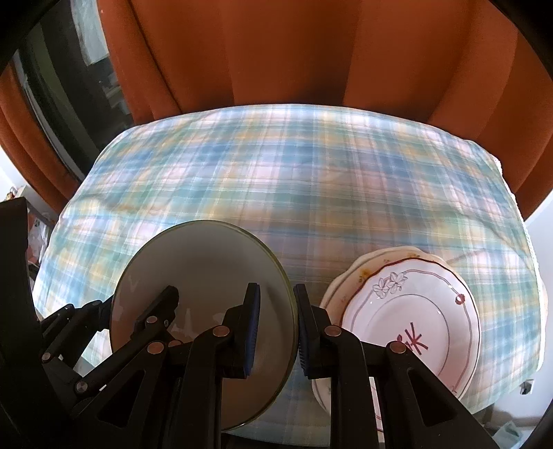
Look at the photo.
Find a plaid-covered table and give the pixel.
Answer: column 311, row 172
Camera-to-point column 420, row 118 range (centimeters)?
Answer: 37.4
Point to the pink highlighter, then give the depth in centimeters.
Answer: Pink highlighter not visible.
